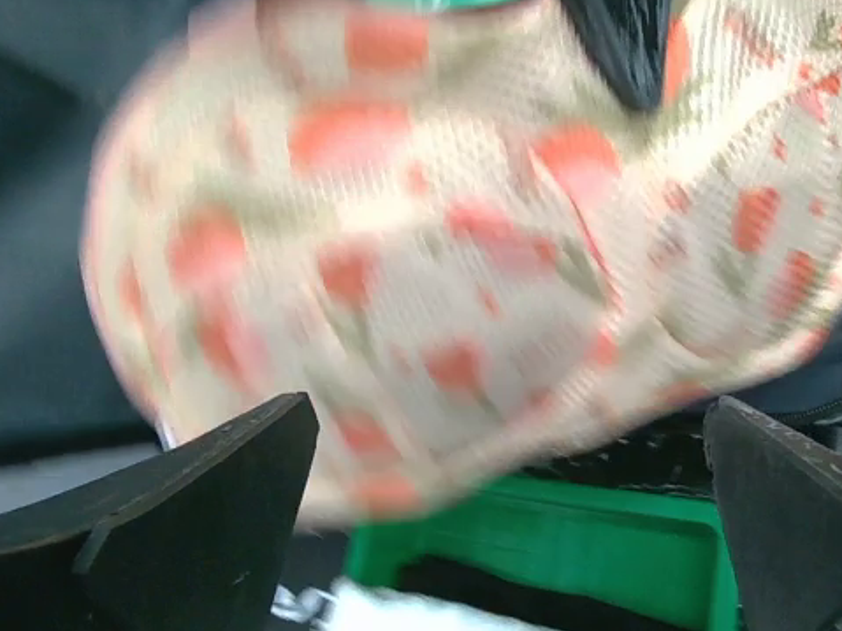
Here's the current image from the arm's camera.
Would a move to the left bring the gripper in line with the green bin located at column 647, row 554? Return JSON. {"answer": false}
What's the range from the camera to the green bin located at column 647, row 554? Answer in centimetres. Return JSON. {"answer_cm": 43}
